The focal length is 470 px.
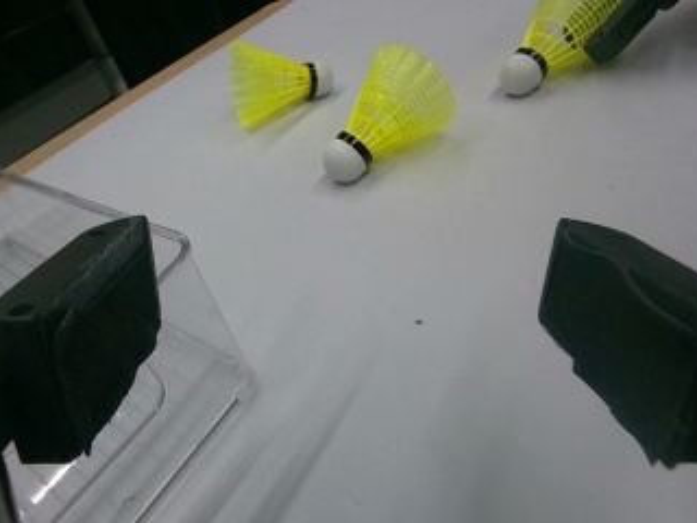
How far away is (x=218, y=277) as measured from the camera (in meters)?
0.252

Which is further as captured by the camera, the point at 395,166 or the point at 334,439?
the point at 395,166

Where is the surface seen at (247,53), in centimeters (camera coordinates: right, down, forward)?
(-7.5, -15.4, 34.5)

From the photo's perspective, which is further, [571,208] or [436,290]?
[571,208]

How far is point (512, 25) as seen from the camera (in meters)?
0.430

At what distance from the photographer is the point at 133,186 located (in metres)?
0.346

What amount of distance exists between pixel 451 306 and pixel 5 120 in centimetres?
189.1

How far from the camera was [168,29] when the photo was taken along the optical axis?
1.822 metres

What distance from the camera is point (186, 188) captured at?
32.9 centimetres

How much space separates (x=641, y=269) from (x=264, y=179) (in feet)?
0.875

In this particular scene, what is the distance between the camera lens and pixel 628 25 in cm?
30.6

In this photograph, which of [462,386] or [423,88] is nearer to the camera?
[462,386]

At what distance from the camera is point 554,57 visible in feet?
1.040

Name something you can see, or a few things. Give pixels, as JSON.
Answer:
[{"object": "clear plastic tray", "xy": [192, 284]}]

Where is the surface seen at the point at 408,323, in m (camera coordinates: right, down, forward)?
(0.025, 0.027, 0.207)

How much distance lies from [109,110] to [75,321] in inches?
21.43

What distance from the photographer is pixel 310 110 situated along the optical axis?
0.381 m

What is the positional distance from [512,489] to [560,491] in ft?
0.046
